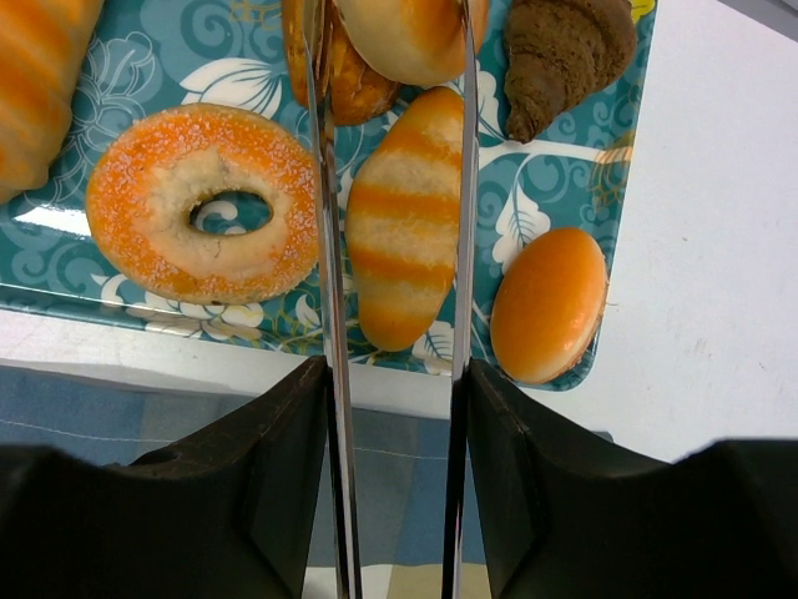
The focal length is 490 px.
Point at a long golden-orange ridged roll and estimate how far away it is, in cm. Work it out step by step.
Pixel: (403, 209)
Edge pixels: (394, 350), (408, 108)
Apparent size = √((408 − 394)² + (350 − 108)²) = 242 px
Actual size ≈ 11.6 cm
Depth = focal length × actual size / apparent size = 490 × 11.6 / 242 = 23.5 cm
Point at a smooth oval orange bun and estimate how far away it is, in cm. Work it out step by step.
Pixel: (552, 290)
Edge pixels: (503, 282), (595, 328)
Apparent size = √((595 − 503)² + (328 − 282)²) = 103 px
Actual size ≈ 5.3 cm
Depth = focal length × actual size / apparent size = 490 × 5.3 / 103 = 25.2 cm
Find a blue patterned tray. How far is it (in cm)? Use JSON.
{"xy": [158, 53], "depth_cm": 21.5}
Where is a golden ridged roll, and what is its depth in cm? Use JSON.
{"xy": [45, 34], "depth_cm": 17.6}
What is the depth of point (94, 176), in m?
0.187
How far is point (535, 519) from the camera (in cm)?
6.9
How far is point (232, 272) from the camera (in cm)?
20.1
